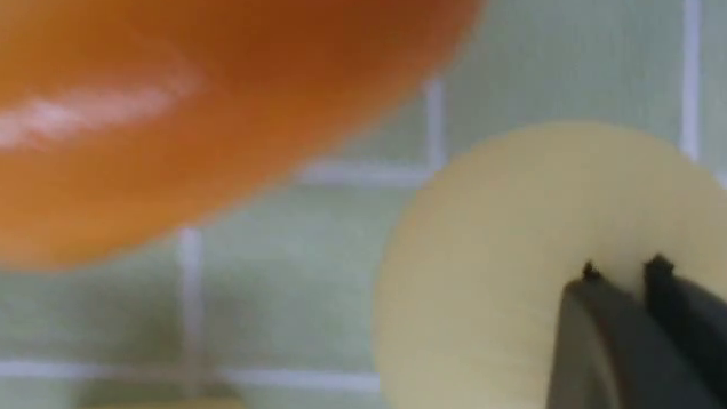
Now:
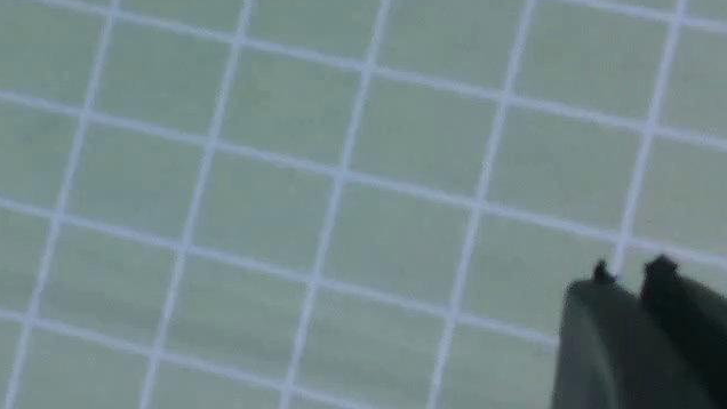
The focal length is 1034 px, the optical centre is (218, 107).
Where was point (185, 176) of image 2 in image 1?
out of view
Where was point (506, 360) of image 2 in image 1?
out of view
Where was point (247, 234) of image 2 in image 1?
out of view
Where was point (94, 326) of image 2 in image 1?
out of view
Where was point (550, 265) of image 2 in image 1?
out of view
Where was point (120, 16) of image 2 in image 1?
out of view
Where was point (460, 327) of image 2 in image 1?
out of view
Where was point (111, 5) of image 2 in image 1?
out of view
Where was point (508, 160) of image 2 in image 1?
out of view
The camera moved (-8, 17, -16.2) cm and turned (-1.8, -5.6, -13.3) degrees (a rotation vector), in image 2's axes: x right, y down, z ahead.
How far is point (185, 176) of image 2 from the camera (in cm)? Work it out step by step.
Same point in image 1: out of view, so can't triangulate
Depth ≈ 37.4 cm
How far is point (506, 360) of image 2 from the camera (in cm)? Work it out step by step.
Same point in image 1: out of view, so can't triangulate
Depth ≈ 34.9 cm
